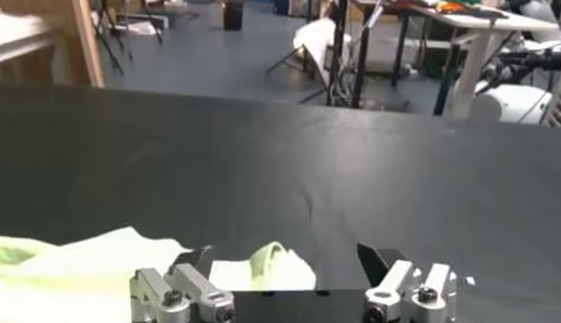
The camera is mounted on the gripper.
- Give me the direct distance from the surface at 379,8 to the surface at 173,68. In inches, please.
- It's about 81.6 inches.
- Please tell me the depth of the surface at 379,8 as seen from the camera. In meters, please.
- I'd estimate 1.898 meters.
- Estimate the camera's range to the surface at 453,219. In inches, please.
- The camera is 13.4 inches from the surface at 453,219.
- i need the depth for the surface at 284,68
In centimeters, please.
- Its depth is about 354.5 centimeters.
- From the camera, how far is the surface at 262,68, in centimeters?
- Roughly 351.2 centimeters from the viewpoint.
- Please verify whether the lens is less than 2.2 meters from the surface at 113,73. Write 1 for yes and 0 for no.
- 0
